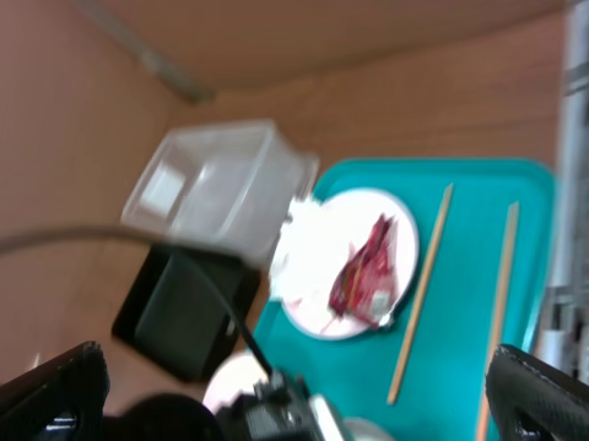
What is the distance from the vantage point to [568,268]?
10.09 inches

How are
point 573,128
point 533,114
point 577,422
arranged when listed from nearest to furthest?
point 577,422 < point 573,128 < point 533,114

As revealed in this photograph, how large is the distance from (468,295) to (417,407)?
114 millimetres

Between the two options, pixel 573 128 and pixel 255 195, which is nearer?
pixel 573 128

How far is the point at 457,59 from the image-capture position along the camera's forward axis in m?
0.542

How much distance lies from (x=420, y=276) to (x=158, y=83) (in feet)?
2.982

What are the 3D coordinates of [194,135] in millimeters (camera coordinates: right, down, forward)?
(-175, -150, 698)

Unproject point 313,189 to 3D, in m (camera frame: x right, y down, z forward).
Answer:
(0.028, -0.046, 0.591)

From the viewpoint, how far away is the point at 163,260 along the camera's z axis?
29.00 inches

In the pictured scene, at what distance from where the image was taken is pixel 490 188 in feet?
1.374

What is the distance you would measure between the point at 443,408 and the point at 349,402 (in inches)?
3.78

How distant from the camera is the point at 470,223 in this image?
1.358 ft

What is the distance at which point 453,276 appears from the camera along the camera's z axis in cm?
40.0

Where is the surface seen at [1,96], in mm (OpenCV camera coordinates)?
(-604, -257, 814)

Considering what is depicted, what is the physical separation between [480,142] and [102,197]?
33.75 inches

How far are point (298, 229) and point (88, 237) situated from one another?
26.54 inches

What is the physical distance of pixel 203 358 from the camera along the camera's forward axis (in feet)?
1.852

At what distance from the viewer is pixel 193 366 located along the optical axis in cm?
56.9

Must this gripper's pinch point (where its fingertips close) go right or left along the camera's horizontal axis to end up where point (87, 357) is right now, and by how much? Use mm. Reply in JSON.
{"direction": "left", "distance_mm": 46}

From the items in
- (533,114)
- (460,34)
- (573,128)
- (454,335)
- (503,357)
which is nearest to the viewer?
(503,357)

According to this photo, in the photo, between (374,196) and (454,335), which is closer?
(454,335)

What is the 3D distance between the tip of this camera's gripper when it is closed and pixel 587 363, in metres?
0.303

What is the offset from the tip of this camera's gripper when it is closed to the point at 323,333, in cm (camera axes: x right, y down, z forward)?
(3.2, 9.3, 35.1)

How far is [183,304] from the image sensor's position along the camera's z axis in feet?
2.132

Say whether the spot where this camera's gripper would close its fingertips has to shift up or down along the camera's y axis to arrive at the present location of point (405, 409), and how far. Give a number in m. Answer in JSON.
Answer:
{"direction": "down", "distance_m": 0.141}

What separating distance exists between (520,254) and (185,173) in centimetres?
61.5

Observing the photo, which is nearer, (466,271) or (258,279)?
(466,271)
